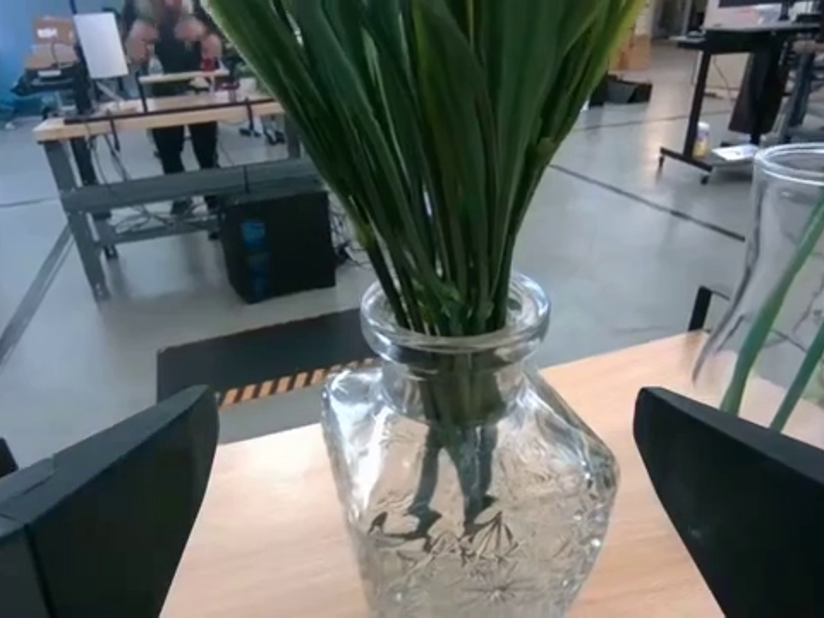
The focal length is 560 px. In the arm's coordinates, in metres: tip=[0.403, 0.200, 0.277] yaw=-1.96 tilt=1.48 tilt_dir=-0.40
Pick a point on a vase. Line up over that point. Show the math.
Vase: pixel (474, 472)
Going straight down, the gripper lands at: (418, 535)
Gap right in the image ≈ 0.013 m
Gap up in the image ≈ 0.011 m
Image right, in the arm's axes = (cos(yaw), sin(yaw)) = (cos(-1.96), sin(-1.96)) = (-0.379, -0.925)
Image up, in the arm's axes = (-sin(yaw), cos(yaw)) = (0.925, -0.379)
Move = gap right × image right + gap up × image up = 0.013 × (-0.379, -0.925) + 0.011 × (0.925, -0.379) = (0.005, -0.016) m
Goal = tip + move = (0.403, 0.200) + (0.005, -0.016) = (0.408, 0.184) m
Length of the move = √(0.005² + (-0.016)²) = 0.017 m
Lined up before moving (within 0.02 m)? 0.017 < 0.02, so yes
